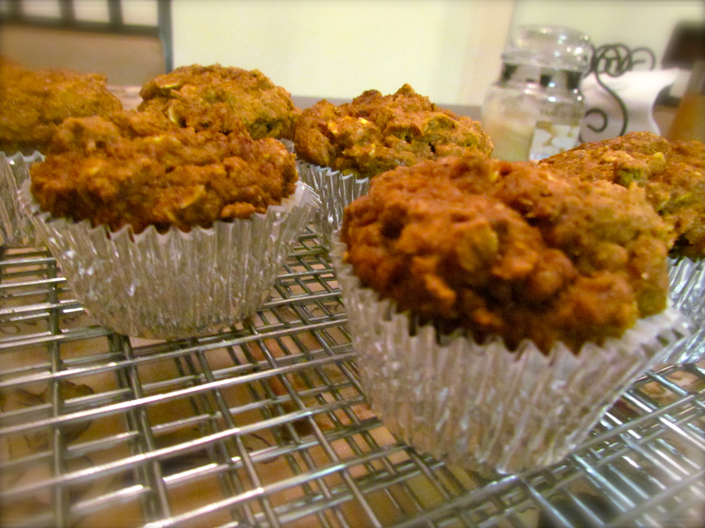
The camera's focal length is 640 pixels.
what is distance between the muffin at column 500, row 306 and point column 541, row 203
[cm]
2.6 centimetres
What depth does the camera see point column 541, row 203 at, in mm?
139 millimetres
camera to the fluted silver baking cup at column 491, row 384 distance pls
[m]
0.133 metres
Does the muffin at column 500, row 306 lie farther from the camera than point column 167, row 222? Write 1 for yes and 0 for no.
0
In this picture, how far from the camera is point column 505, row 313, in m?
0.130 metres
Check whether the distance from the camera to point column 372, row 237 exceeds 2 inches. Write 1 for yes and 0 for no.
1
